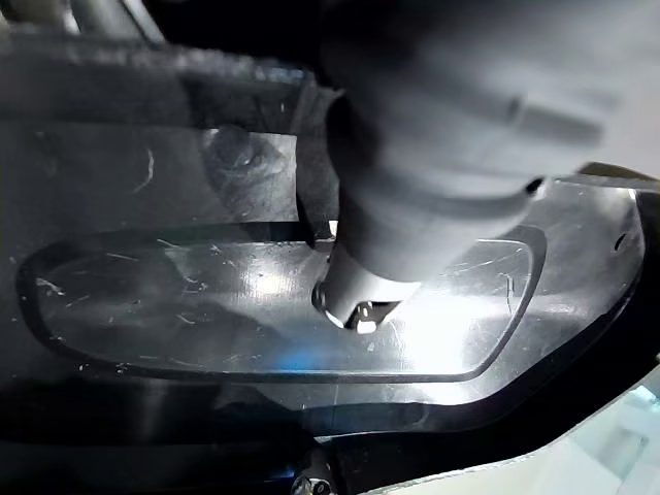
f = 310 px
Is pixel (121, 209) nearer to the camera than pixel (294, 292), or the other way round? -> pixel (121, 209)
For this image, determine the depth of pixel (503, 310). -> 12.9 cm
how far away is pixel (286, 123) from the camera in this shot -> 11.2 cm
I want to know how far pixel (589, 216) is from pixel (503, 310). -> 4.6 cm
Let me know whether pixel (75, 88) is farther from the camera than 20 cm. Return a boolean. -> false
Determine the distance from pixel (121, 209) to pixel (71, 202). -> 1.7 cm
